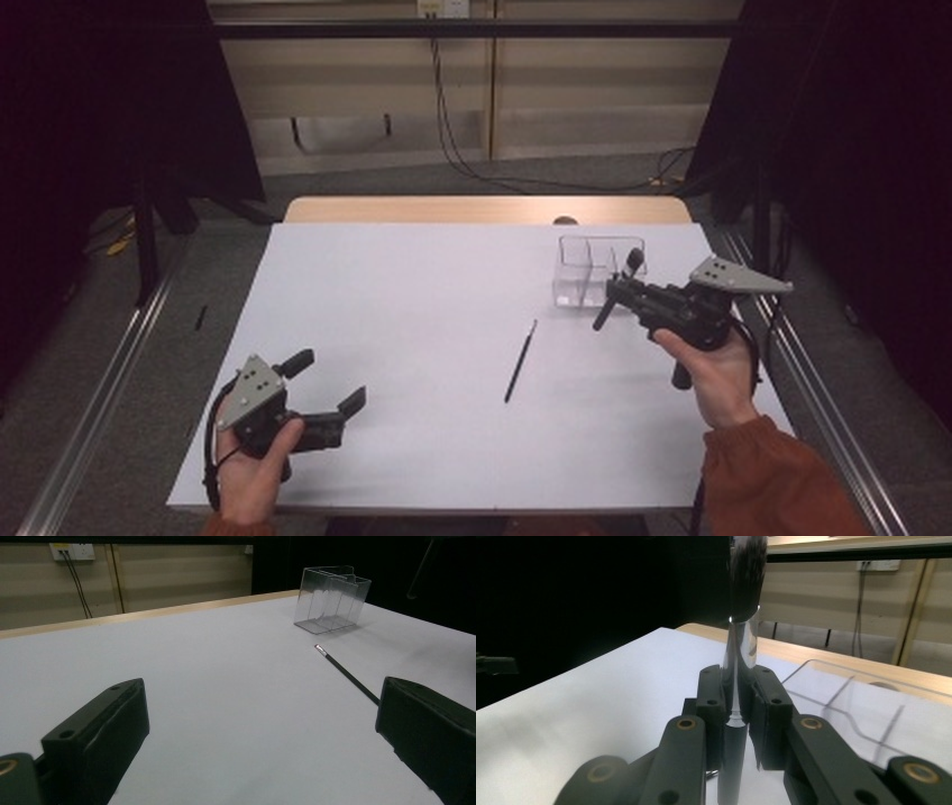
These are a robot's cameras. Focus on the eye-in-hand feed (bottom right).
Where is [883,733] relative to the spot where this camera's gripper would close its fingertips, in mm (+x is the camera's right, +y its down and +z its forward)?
(187, 67, 166)

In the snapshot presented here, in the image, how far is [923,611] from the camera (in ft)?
3.776

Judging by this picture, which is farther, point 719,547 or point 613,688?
point 719,547

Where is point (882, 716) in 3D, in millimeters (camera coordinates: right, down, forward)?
(209, 58, 298)

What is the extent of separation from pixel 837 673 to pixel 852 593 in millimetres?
1095

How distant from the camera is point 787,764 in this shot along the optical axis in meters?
0.076

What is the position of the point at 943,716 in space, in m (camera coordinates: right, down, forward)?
(0.271, 0.054, 0.285)

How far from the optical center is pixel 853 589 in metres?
1.273

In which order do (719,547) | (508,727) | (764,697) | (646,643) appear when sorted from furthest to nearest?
(719,547) > (646,643) > (508,727) > (764,697)

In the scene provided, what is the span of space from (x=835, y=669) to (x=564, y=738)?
0.452m

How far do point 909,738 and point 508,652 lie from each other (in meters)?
0.945

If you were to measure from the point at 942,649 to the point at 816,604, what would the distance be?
0.796 m

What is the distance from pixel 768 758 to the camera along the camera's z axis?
80mm

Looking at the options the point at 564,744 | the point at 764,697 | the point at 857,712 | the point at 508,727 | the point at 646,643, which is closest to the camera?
the point at 764,697

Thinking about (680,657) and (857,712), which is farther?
(680,657)

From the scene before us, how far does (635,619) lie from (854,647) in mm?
1310

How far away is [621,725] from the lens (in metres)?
0.365

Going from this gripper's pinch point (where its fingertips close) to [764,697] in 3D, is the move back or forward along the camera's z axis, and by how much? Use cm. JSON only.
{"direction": "back", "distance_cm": 3.4}

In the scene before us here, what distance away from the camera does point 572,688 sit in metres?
0.485

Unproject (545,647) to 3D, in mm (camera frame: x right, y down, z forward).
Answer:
(-546, -73, 785)

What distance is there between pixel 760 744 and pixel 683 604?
124.7 cm

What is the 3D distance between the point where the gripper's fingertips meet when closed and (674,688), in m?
0.321

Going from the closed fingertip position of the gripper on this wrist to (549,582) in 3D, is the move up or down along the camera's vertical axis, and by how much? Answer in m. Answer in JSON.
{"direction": "up", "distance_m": 0.284}

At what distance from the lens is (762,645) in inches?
21.84

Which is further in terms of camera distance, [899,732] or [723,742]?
[899,732]

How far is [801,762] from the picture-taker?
61 mm

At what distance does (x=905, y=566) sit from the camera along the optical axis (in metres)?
1.108
